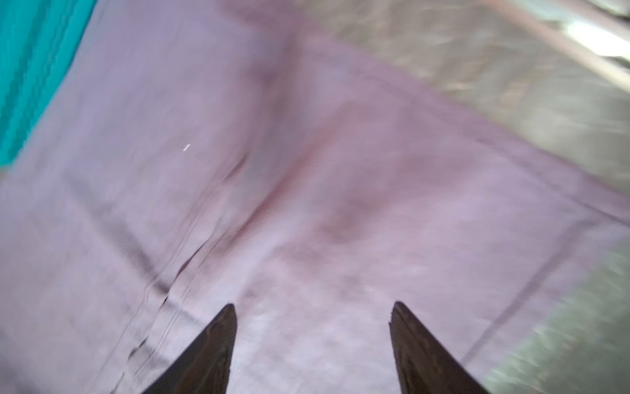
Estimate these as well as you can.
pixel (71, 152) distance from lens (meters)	0.22
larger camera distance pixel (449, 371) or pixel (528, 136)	pixel (528, 136)
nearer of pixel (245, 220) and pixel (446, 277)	pixel (446, 277)
